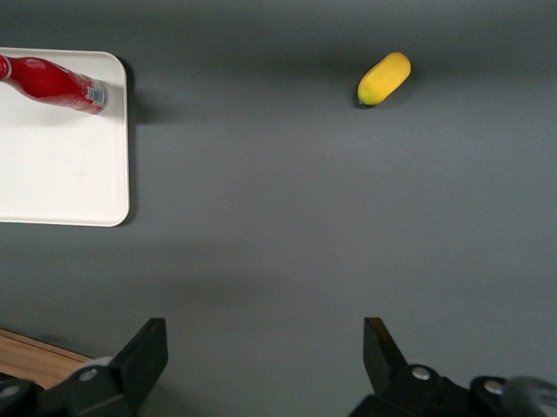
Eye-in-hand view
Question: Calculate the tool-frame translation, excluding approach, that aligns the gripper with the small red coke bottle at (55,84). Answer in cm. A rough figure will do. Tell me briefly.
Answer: Shift 26 cm left and 17 cm up.

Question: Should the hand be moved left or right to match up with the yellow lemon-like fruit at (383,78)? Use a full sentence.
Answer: To center on the yellow lemon-like fruit at (383,78), the arm must translate right.

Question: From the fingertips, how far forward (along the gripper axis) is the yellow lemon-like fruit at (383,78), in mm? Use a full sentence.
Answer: Only counting the approach direction, the yellow lemon-like fruit at (383,78) is forward of the fingertip plane by 334 mm.

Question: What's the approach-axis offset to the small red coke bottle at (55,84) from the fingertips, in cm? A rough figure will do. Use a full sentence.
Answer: Along the gripper's pointing direction, the small red coke bottle at (55,84) lies ahead of the fingertips by 26 cm.

